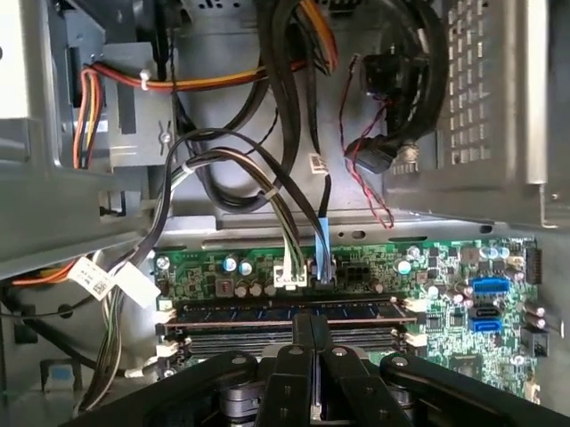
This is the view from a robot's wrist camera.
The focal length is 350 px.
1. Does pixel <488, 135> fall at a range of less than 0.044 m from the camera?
nope
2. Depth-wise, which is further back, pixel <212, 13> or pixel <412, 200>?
pixel <212, 13>
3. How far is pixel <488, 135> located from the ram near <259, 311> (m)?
roughly 0.15 m
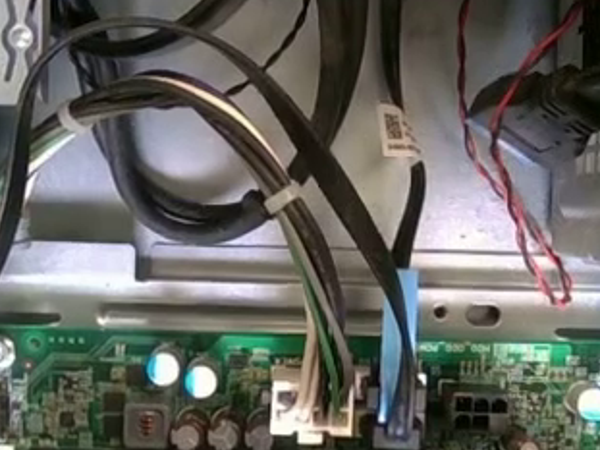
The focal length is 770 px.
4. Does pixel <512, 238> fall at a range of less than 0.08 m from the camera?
nope
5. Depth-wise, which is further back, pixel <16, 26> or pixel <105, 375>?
pixel <105, 375>
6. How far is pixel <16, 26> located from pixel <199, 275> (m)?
roughly 0.08 m
